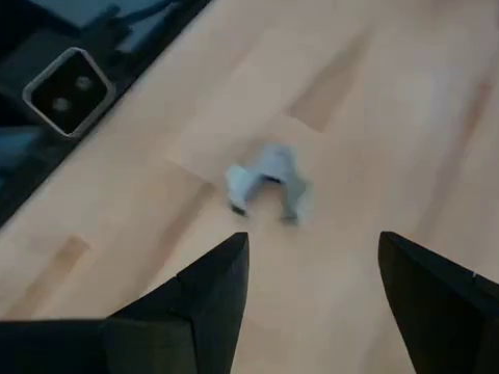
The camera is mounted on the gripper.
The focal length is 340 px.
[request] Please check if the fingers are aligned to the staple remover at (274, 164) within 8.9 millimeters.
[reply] no
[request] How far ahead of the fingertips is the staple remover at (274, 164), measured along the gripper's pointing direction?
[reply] The staple remover at (274, 164): 10.5 centimeters.
